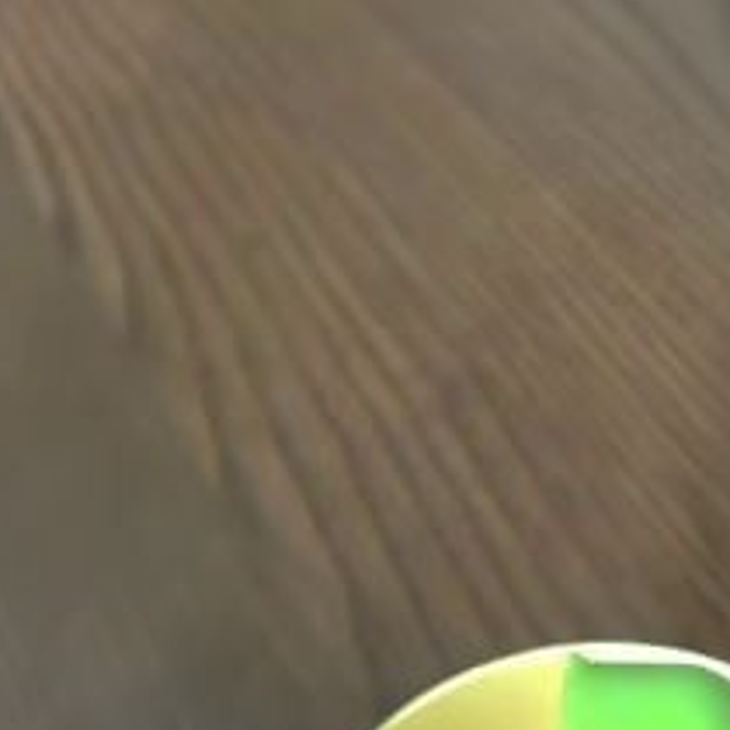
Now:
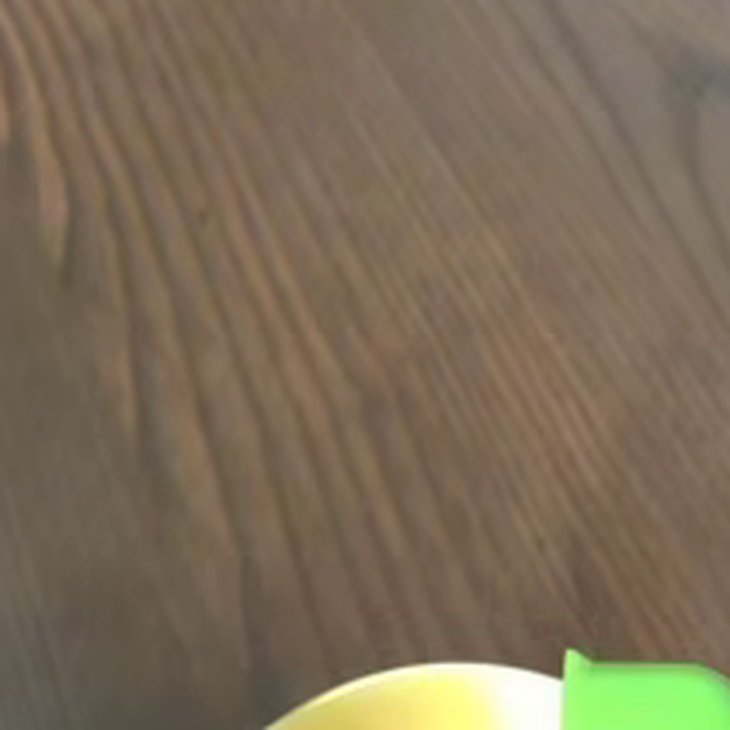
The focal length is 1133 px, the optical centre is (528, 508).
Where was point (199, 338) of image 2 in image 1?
[267, 368]
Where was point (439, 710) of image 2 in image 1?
[528, 705]
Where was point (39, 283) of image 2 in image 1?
[107, 352]
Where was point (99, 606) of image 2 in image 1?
[213, 661]
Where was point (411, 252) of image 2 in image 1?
[464, 226]
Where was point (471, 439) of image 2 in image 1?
[559, 406]
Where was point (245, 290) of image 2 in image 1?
[303, 308]
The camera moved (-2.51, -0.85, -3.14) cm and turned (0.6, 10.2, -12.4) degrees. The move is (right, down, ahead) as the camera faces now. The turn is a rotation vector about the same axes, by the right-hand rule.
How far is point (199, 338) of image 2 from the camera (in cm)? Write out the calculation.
Same point in image 1: (267, 368)
Lens distortion: small
With the camera's turn undone = (267, 368) rotated by (-0.6, -10.2, 12.4) degrees = (83, 294)
Parallax in x = 83 − 199 = -116 px
Pixels from centre = 83 − 528 = -445 px
Depth = (focal length × move right − pixels from centre × move ahead) ÷ parallax = (1133 × (-2.51) − (-445) × (-3.14)) ÷ (-116) = (-2843.83 − 1397.3) ÷ (-116) = -4241.13 ÷ (-116) = 36.6 cm
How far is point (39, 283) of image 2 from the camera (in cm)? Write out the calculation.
Same point in image 1: (107, 352)
Lens distortion: small
With the camera's turn undone = (107, 352) rotated by (-0.6, -10.2, 12.4) degrees = (-91, 234)
Parallax in x = -91 − 39 = -130 px
Pixels from centre = -91 − 528 = -619 px
Depth = (focal length × move right − pixels from centre × move ahead) ÷ parallax = (1133 × (-2.51) − (-619) × (-3.14)) ÷ (-130) = (-2843.83 − 1943.66) ÷ (-130) = -4787.49 ÷ (-130) = 36.8 cm
